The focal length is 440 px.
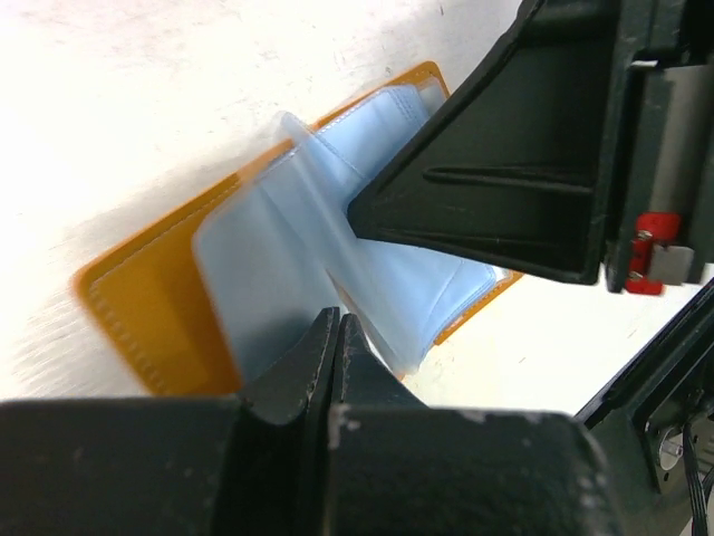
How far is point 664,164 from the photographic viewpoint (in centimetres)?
8.8

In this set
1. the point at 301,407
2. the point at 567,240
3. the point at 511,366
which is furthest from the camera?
the point at 511,366

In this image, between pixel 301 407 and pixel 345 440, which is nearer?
pixel 345 440

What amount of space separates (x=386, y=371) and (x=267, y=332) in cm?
6.5

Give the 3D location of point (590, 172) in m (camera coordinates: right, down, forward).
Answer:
(0.057, -0.024, 0.105)

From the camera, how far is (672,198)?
0.295 feet

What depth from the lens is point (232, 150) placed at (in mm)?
144

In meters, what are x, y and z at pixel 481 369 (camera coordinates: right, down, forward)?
(0.060, 0.046, 0.208)

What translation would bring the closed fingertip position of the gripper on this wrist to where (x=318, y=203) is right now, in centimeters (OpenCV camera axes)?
(-0.8, -4.1, 0.4)

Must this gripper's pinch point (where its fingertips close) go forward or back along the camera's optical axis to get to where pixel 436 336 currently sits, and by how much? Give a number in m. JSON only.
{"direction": "forward", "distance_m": 0.037}

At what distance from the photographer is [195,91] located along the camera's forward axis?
137 millimetres

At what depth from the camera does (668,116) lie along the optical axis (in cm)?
8.5

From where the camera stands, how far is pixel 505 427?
1.27 inches

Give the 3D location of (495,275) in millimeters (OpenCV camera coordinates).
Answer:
(64, 1, 198)

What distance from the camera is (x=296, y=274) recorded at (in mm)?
152

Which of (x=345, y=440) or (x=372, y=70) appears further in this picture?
(x=372, y=70)

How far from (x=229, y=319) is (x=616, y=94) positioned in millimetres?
121

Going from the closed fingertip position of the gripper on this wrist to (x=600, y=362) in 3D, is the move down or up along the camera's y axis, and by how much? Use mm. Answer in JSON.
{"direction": "down", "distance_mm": 35}

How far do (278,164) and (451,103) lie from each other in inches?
2.41

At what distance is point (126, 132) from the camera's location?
0.13 m

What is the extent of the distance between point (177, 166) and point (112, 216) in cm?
2.4

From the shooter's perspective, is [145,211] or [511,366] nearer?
[145,211]

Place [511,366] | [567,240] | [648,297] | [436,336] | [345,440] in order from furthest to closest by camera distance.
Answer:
[648,297] → [511,366] → [436,336] → [567,240] → [345,440]

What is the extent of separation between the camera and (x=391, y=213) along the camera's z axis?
5.58 inches

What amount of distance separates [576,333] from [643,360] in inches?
3.23

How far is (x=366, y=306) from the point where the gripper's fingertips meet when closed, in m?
0.02

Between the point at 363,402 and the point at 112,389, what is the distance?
0.315 ft
